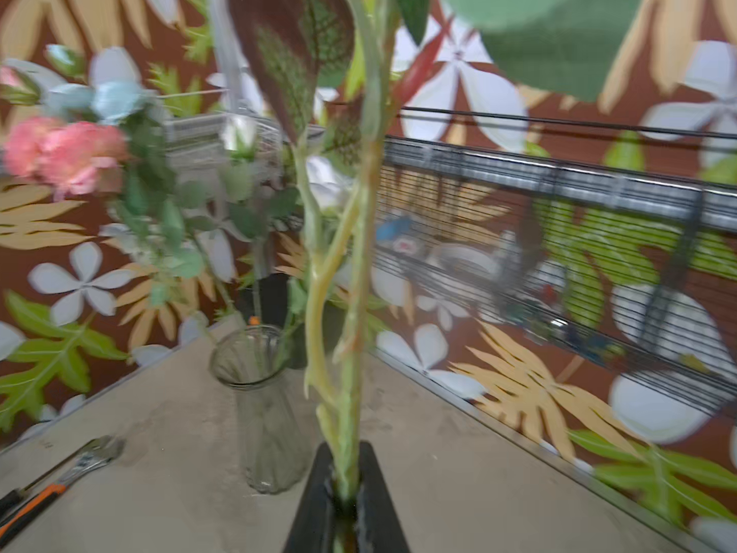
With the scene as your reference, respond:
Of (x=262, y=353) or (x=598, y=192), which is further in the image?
(x=262, y=353)

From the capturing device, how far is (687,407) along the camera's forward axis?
430 millimetres

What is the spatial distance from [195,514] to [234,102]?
0.678 m

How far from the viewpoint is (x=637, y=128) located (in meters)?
0.346

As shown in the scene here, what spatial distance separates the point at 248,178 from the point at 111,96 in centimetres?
16.0

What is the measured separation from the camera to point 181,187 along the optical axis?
0.393 m

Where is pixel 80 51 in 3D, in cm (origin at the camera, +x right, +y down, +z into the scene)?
(-43.6, -31.7, 47.5)

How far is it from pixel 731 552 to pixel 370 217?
672 millimetres

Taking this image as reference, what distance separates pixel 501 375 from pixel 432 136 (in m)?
0.365

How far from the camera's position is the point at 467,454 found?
54.2cm

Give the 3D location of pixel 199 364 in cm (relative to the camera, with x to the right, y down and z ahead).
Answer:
(-34.4, 16.5, 67.3)

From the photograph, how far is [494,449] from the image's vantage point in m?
0.550

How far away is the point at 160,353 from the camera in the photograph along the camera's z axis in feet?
2.439

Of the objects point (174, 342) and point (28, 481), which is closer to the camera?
point (28, 481)

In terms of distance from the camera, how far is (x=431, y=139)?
47.7 centimetres

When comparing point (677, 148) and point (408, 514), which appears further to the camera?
point (408, 514)

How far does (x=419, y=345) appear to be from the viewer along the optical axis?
2.195ft

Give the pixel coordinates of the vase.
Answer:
[263,411]
